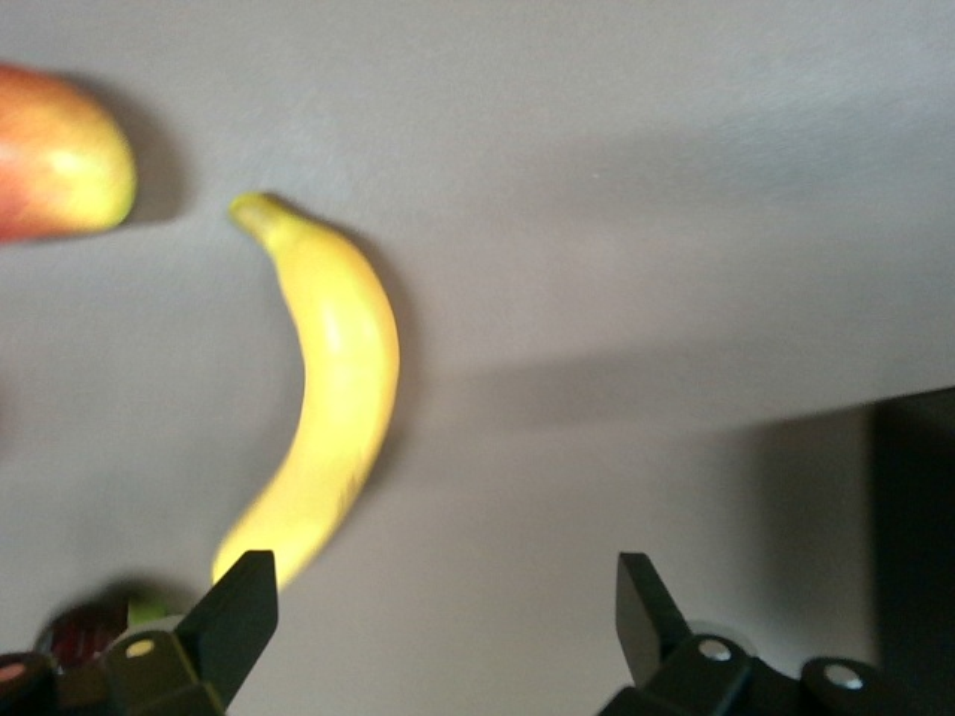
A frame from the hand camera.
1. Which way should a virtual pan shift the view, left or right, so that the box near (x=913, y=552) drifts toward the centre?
Right.
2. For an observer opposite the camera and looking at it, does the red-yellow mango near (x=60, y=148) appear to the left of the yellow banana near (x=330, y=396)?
No.
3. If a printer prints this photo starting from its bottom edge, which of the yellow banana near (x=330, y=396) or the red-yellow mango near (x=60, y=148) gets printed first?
The yellow banana.
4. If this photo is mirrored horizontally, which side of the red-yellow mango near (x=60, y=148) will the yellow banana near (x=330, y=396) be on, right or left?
Left.
